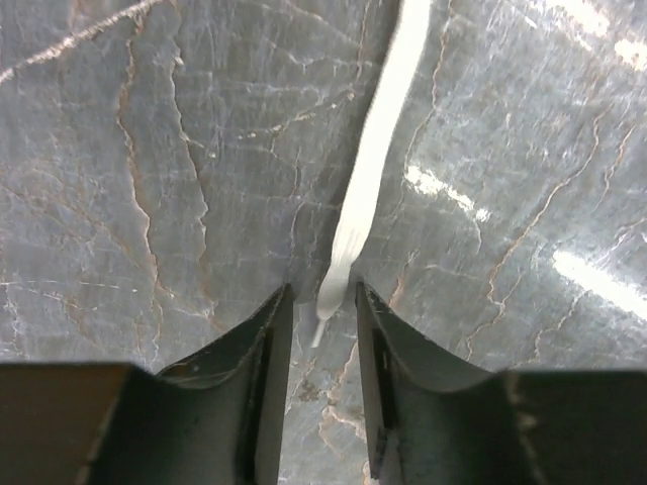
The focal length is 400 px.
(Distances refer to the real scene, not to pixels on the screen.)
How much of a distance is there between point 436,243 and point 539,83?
0.191 feet

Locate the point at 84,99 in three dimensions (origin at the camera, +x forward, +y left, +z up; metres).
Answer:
(0.120, 0.075, 0.044)

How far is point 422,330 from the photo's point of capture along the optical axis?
0.159 metres

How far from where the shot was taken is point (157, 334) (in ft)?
0.542

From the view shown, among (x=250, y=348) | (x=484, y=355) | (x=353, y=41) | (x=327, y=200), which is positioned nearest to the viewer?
(x=250, y=348)

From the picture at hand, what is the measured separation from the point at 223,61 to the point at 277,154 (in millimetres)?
31

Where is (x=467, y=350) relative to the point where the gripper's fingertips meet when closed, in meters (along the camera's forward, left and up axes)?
(0.014, -0.059, -0.025)

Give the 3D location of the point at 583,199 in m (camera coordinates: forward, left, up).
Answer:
(0.131, -0.085, 0.015)

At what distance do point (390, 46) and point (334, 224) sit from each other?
0.190 feet

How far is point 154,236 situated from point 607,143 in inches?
6.05

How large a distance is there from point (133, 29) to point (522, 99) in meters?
0.114

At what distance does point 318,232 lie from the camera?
140 mm

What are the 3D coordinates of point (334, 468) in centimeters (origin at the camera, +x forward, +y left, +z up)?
(20.5, -0.2, -11.7)

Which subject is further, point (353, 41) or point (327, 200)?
point (327, 200)

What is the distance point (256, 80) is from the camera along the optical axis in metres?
0.116

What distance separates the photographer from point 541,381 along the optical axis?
3.3cm

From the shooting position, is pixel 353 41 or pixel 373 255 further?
pixel 373 255

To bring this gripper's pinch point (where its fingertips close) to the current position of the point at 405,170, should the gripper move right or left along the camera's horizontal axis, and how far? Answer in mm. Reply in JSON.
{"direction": "right", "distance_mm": 26}

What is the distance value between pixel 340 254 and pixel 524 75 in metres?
0.080

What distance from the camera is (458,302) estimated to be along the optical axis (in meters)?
0.152

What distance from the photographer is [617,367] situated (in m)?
0.166

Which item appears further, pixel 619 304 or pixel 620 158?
pixel 619 304

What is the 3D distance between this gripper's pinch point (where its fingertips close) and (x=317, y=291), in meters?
0.004

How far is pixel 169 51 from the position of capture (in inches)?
4.46

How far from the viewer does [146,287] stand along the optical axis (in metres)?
0.154

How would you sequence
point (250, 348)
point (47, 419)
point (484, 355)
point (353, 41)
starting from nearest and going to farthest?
point (47, 419) < point (250, 348) < point (353, 41) < point (484, 355)

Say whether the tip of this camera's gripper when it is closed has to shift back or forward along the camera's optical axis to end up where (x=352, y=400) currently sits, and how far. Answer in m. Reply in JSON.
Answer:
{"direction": "forward", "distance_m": 0.031}
